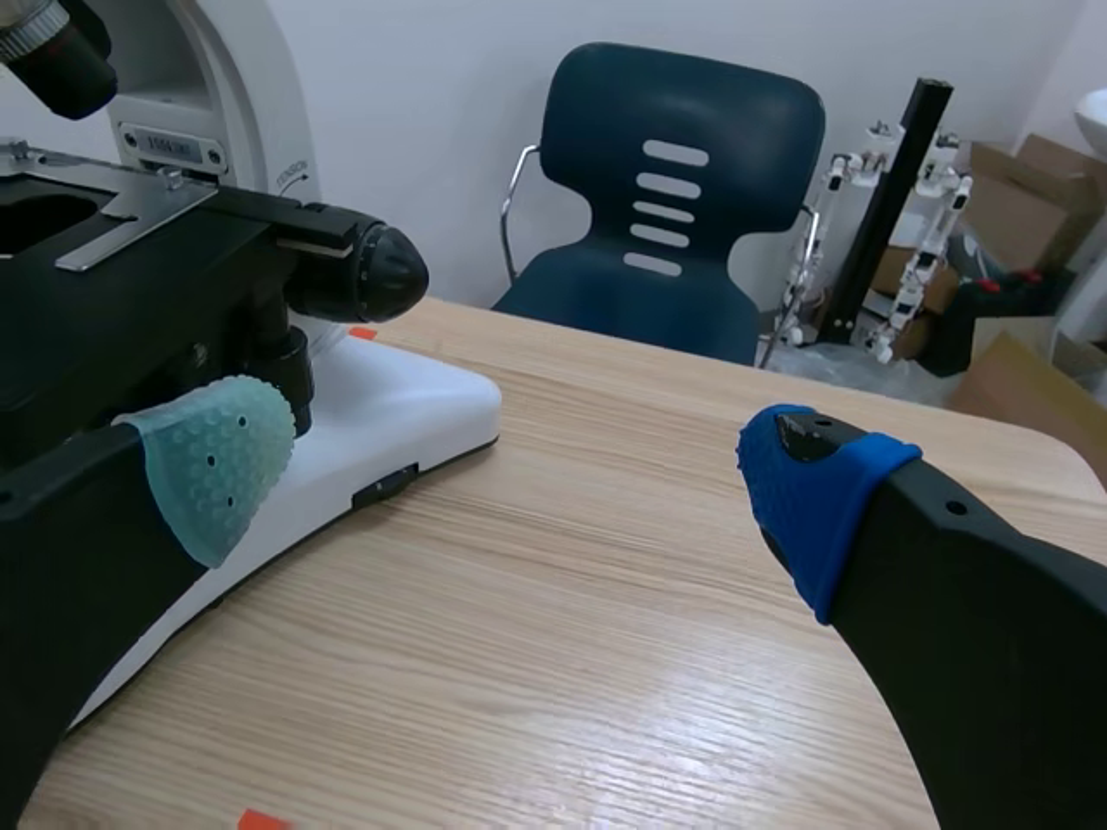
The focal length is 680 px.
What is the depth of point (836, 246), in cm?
170.2
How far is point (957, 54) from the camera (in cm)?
147.7
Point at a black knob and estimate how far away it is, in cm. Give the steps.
Location: (371, 286)
Opposite edges: (299, 312), (417, 254)
Apparent span = sqrt((417 - 299)^2 + (312 - 254)^2) = 131 px
Real span ≈ 6.3 cm
Distance from the camera = focal length * real span / apparent span = 680 * 6.3 / 131 = 32.7 cm
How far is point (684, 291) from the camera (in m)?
1.231
